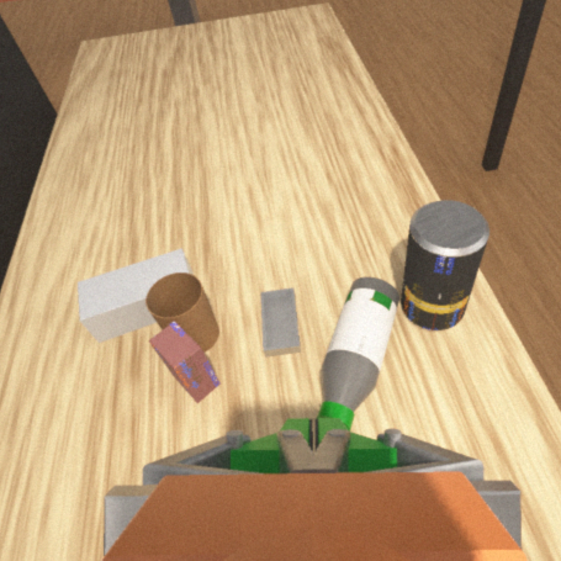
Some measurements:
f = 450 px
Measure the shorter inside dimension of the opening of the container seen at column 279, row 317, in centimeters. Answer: Around 3 centimetres.
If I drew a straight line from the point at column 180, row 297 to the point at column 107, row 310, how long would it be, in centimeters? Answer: Around 7 centimetres.
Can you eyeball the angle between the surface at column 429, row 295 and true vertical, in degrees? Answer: Around 0 deg.
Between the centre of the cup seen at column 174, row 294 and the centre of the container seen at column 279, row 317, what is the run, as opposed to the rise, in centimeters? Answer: Around 9 centimetres.
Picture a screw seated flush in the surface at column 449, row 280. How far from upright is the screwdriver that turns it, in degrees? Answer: Around 90 deg.
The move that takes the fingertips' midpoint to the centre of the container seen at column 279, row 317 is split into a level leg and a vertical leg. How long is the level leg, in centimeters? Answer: Around 22 centimetres.
